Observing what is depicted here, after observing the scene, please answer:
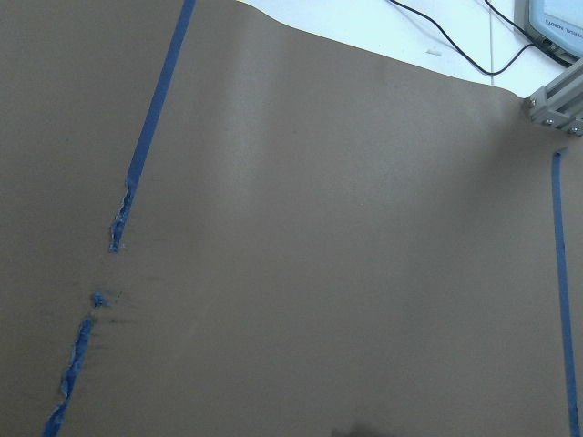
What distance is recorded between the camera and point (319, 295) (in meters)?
0.340

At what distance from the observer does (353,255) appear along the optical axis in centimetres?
35.8

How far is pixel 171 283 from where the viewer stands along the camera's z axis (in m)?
0.317

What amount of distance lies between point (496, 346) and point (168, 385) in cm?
26.8

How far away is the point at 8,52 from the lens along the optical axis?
345 mm

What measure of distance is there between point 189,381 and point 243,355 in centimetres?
4.1

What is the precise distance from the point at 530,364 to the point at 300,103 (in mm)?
306

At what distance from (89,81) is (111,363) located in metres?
0.228

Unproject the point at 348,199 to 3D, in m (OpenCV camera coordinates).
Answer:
(0.050, -0.019, 0.374)

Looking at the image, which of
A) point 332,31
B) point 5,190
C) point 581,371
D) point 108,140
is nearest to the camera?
point 5,190

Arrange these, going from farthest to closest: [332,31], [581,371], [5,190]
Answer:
[332,31] > [581,371] > [5,190]

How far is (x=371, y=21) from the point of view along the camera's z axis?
1.925 feet

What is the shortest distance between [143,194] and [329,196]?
154 mm

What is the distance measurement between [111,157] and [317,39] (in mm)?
230

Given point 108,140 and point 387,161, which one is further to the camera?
point 387,161

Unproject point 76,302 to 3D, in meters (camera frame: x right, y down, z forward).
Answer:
(-0.152, 0.057, 0.297)

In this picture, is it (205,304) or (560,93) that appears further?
(560,93)

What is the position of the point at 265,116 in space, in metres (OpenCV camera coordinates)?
(-0.024, -0.094, 0.381)

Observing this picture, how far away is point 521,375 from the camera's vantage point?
357 millimetres

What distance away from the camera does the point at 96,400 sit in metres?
0.281

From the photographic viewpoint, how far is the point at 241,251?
337 millimetres

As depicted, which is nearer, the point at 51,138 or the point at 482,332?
the point at 51,138

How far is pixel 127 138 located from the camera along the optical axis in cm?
34.4
